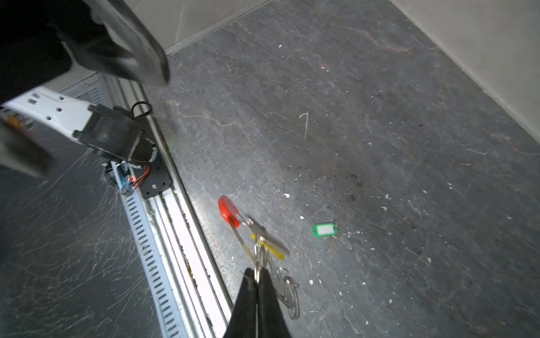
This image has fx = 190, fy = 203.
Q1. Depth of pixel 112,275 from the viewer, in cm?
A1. ~38.9 cm.

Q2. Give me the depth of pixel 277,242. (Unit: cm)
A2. ~38.6 cm.

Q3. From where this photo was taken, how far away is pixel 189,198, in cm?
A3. ~42.3 cm.

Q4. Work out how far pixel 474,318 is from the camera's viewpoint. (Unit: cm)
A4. ~33.0 cm.

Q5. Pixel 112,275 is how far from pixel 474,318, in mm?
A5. ~680 mm.

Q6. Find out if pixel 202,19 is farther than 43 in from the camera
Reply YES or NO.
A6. NO.

